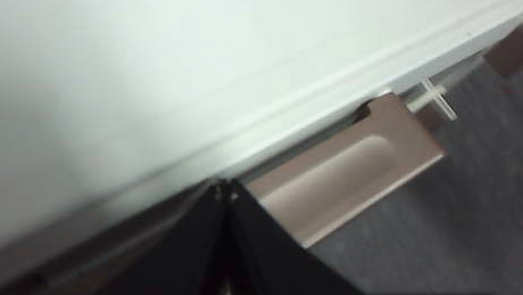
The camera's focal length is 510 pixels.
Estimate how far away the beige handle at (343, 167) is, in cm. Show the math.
True span: about 2.2 cm
Opposite edges: (325, 140), (369, 205)
Span in the image = sqrt((369 - 325)^2 + (205 - 140)^2) = 78 px
Distance from the camera = focal length * true span / span in the image = 510 * 2.2 / 78 = 14.4 cm
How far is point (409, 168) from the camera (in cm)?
15.6
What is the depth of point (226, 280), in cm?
11.7
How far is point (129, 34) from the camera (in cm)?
14.6
